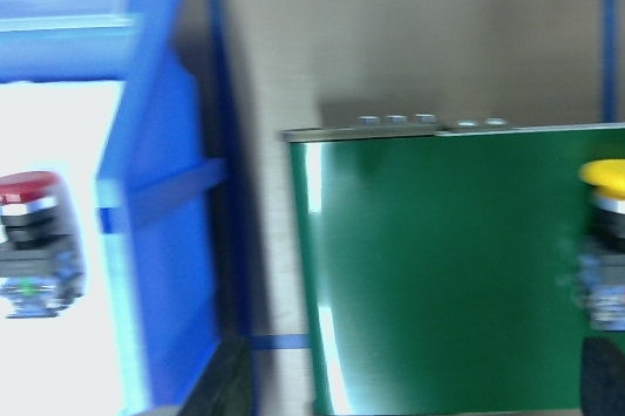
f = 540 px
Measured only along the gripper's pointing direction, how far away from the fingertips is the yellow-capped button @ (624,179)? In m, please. about 0.103 metres
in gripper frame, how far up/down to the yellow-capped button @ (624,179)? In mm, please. 34 millimetres up
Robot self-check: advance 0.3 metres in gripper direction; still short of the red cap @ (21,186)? no
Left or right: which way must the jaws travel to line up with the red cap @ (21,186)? left
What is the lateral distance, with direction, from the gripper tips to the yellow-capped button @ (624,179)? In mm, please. 103 millimetres right
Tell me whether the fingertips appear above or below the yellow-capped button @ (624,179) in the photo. below
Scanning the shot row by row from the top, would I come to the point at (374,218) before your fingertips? yes
